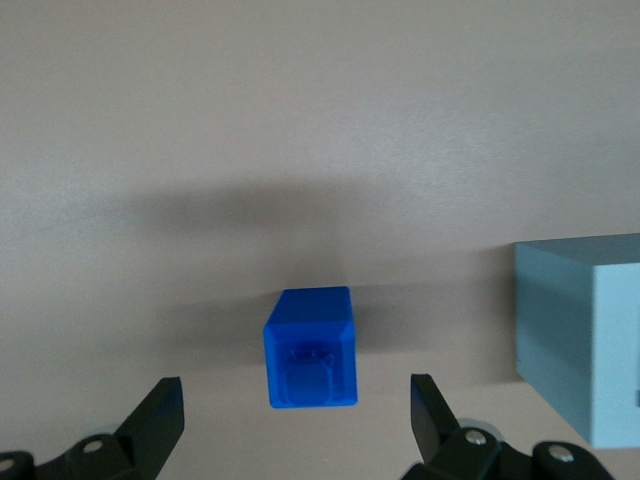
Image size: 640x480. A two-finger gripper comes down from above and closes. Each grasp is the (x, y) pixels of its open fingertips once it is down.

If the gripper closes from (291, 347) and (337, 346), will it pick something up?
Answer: No

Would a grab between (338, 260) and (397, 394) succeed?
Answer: No

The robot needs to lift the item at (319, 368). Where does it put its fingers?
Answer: [[254, 349], [374, 343]]

